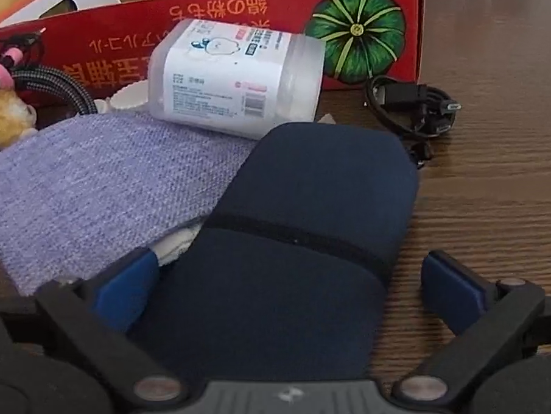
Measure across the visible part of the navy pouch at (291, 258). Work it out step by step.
Actual size ~ 6.4 cm
Endpoints: (200, 232), (387, 286)
Size in the image = sqrt((387 - 200)**2 + (286 - 232)**2) = 195 px
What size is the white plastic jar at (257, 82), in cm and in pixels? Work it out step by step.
Actual size ~ 8.1 cm
Endpoints: (150, 61), (318, 94)
Size in the image = sqrt((318 - 150)**2 + (94 - 61)**2) = 171 px
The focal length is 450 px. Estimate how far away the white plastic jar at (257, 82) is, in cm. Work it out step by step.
Distance = focal length * actual size / size in the image = 450 * 8.1 / 171 = 21.3 cm
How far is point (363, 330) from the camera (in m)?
0.126
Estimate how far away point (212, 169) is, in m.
0.200
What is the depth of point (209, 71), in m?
0.204
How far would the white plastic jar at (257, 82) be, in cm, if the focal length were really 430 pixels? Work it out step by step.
Distance = focal length * actual size / size in the image = 430 * 8.1 / 171 = 20.4 cm
